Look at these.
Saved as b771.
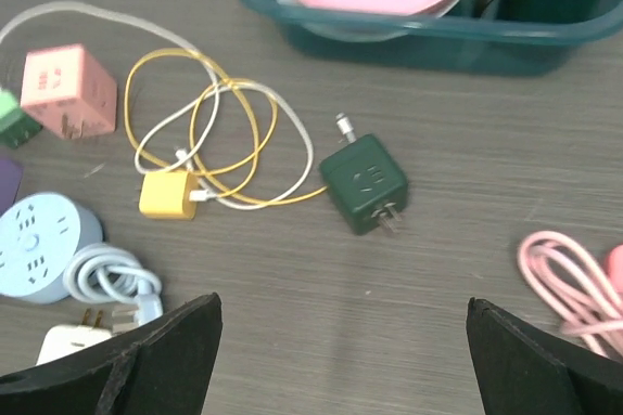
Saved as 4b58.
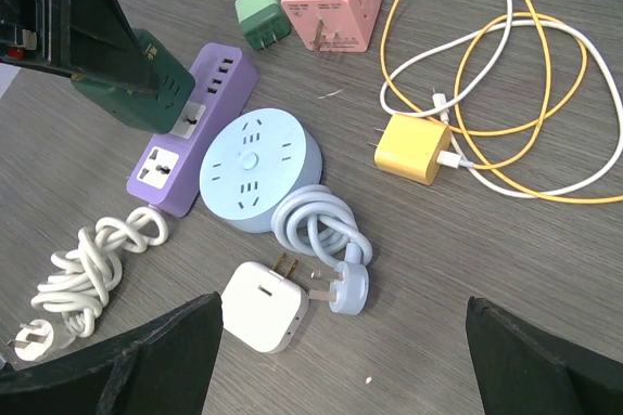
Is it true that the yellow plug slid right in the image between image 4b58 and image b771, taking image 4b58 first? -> no
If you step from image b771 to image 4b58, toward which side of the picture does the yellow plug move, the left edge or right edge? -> right edge
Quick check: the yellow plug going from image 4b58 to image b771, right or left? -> left
